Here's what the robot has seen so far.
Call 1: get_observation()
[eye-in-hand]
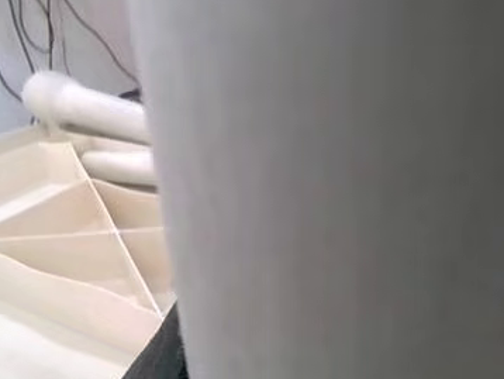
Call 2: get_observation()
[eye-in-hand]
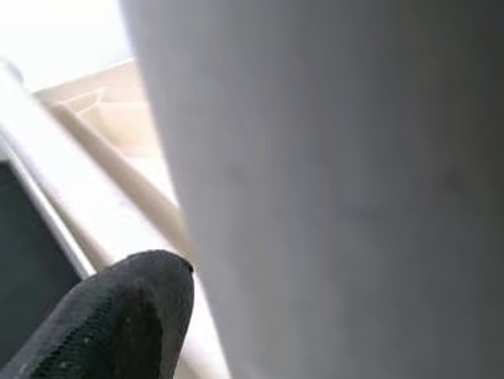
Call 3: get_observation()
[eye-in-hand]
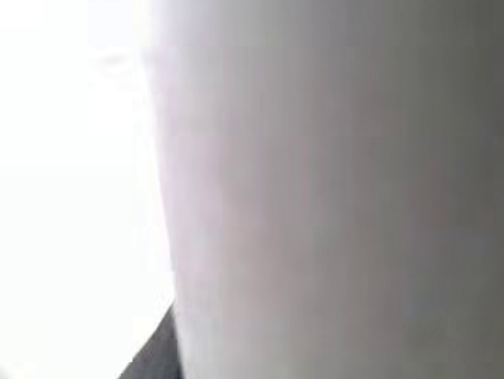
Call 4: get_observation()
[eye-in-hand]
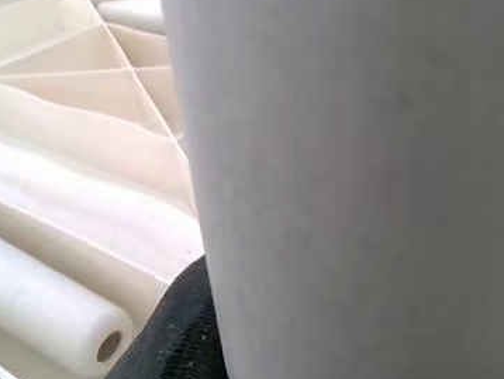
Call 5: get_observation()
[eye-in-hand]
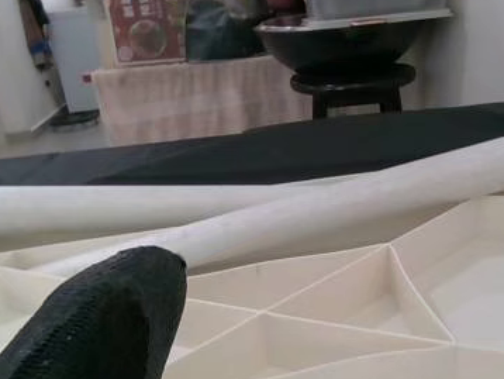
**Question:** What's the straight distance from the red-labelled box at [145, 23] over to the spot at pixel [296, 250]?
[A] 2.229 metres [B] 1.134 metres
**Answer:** [B] 1.134 metres

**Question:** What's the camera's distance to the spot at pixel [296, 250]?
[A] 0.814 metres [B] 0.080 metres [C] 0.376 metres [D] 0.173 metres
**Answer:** [C] 0.376 metres

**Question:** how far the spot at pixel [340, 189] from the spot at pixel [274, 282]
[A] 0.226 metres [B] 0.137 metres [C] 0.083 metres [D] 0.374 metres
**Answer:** [C] 0.083 metres

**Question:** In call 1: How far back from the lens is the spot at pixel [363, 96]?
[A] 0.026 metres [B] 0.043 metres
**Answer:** [B] 0.043 metres

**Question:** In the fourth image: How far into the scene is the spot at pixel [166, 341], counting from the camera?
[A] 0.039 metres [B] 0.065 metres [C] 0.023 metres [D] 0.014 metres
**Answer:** [B] 0.065 metres

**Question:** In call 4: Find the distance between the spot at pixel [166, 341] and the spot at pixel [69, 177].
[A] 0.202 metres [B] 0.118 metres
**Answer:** [A] 0.202 metres

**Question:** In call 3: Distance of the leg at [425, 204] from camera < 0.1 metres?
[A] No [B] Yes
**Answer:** [B] Yes

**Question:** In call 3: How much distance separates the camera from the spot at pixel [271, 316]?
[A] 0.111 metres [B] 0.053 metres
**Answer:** [B] 0.053 metres

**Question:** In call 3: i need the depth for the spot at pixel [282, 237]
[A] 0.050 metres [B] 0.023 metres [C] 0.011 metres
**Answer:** [A] 0.050 metres

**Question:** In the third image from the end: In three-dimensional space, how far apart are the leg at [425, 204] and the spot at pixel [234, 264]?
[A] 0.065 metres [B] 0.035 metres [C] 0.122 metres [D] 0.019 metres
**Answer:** [D] 0.019 metres

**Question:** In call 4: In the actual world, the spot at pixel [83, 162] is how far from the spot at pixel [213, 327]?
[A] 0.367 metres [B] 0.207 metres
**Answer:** [B] 0.207 metres

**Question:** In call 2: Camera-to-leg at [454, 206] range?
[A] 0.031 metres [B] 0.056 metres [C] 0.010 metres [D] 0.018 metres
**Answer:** [B] 0.056 metres

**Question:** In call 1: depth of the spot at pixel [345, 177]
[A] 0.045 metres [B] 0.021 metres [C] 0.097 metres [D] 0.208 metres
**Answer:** [A] 0.045 metres

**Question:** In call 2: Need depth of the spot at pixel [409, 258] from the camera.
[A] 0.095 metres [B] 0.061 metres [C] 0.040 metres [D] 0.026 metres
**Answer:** [B] 0.061 metres

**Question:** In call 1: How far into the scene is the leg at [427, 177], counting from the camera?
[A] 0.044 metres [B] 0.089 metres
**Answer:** [A] 0.044 metres

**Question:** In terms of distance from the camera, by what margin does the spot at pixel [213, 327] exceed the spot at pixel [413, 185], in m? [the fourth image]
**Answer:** 0.020 metres

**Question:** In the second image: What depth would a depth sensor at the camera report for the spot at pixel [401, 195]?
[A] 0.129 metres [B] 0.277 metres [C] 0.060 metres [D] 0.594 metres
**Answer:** [C] 0.060 metres

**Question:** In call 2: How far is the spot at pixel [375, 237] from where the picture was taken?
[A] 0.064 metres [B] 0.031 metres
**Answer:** [A] 0.064 metres

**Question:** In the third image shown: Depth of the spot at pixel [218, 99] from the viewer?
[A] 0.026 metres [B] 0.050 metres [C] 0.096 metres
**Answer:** [B] 0.050 metres

